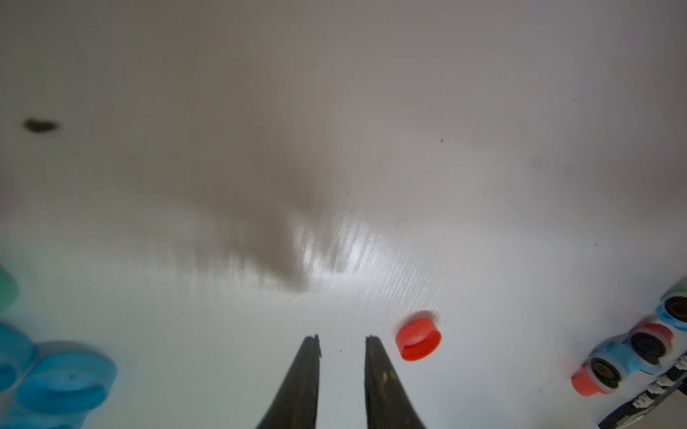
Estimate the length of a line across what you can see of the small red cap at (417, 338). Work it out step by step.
Physical span ≈ 2.5 cm
Endpoints: (398, 349), (437, 329)
Span in pixels = √((437 − 398)² + (349 − 329)²) = 44 px
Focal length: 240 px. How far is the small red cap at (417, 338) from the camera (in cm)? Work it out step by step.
Distance = focal length × physical span / span in pixels = 240 × 2.5 / 44 = 13.6 cm
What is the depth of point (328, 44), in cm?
6.5
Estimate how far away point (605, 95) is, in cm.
9.7
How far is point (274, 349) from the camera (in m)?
0.118
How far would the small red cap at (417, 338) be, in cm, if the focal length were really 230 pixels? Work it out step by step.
Distance = focal length × physical span / span in pixels = 230 × 2.5 / 44 = 13.1 cm
